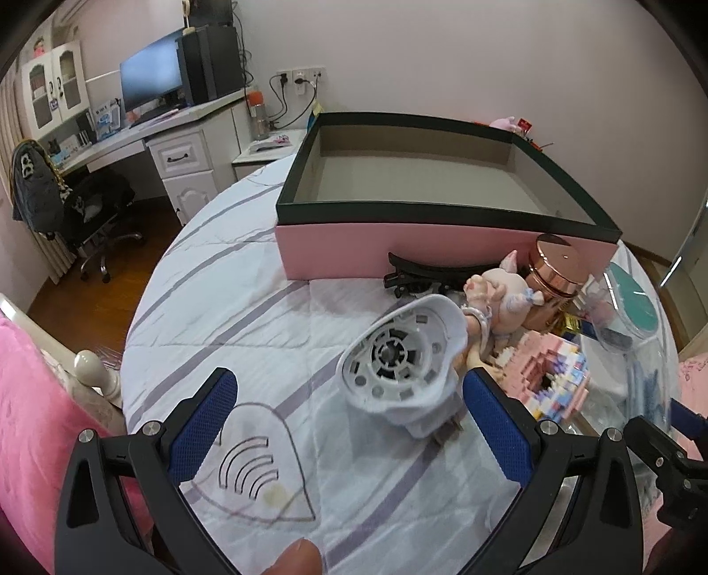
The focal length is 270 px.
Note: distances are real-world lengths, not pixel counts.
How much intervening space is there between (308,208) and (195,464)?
0.436 ft

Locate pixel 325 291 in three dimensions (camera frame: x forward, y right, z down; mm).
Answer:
(175, -14, 0)

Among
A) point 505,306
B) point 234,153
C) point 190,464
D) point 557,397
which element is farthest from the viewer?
point 234,153

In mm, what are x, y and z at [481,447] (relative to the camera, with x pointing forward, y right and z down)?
(108, 67, 78)

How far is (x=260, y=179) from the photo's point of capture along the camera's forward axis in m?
0.285

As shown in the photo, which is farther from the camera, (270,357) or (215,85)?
(215,85)

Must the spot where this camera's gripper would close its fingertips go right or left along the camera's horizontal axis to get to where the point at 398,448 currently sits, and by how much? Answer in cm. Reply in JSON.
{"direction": "right", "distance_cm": 2.4}

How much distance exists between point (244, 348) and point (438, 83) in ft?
4.590

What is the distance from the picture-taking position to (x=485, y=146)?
0.306 m

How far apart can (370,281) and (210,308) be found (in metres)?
0.108

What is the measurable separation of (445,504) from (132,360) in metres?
0.205

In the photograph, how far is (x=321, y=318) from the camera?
16.2 cm

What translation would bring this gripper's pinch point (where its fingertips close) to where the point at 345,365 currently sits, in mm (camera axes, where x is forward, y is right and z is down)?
(-23, -1, -5)

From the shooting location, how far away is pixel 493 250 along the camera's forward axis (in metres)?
0.159

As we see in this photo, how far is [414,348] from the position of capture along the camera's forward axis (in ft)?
0.365

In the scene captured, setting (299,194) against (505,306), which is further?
(299,194)

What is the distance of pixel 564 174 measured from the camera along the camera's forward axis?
0.673 feet

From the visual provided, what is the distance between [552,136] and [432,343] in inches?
65.48

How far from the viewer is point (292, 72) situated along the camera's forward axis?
991 millimetres

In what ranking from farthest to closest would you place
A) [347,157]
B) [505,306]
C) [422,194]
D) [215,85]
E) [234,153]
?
[234,153], [215,85], [347,157], [422,194], [505,306]

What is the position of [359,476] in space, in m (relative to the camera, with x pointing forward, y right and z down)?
(0.103, 0.006, 0.084)

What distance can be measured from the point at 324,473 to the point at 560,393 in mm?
116

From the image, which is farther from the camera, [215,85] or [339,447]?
[215,85]

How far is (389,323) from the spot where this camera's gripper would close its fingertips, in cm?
3.3

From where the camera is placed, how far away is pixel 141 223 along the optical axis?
1536mm

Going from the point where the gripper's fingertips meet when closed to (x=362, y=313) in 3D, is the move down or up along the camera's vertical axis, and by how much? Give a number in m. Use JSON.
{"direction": "up", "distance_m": 0.021}

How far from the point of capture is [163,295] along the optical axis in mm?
174
